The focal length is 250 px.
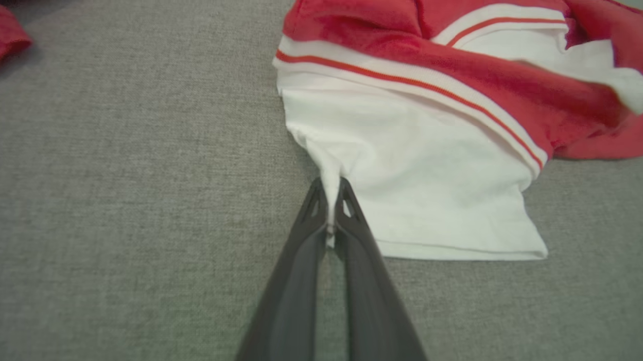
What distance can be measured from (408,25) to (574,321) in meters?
0.17

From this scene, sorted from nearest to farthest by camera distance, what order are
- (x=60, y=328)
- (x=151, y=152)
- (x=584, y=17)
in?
(x=60, y=328), (x=151, y=152), (x=584, y=17)

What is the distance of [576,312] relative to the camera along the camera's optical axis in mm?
116

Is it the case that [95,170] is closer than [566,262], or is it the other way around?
[95,170]

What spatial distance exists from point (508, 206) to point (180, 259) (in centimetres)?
15.4

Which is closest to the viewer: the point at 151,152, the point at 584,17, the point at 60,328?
the point at 60,328

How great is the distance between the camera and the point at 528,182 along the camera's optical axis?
127mm

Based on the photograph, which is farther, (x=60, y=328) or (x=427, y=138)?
(x=427, y=138)

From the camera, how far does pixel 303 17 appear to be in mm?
101

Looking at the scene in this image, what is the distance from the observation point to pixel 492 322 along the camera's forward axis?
0.11m

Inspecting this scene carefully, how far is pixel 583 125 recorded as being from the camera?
0.13 m

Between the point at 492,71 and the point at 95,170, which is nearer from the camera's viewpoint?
the point at 95,170

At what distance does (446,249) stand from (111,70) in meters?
0.18

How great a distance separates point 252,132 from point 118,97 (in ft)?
0.21

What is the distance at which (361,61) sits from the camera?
0.13 meters

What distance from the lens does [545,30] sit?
18.4cm

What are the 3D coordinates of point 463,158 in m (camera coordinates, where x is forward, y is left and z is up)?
(0.123, -0.070, 0.011)

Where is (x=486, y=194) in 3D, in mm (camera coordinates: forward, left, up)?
(124, -83, -7)

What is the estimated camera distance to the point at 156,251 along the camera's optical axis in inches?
3.68

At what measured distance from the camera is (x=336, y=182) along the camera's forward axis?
98mm

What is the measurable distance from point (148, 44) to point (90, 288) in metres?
0.12

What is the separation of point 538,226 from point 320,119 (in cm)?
12.7

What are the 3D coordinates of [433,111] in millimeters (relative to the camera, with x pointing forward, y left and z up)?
(128, -58, 36)
